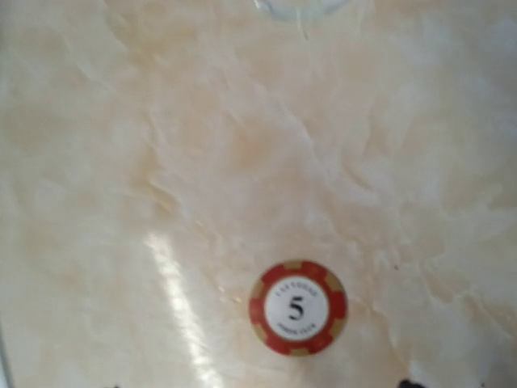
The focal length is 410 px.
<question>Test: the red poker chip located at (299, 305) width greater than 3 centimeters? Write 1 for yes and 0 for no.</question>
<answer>1</answer>
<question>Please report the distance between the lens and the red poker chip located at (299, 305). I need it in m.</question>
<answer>0.168 meters</answer>
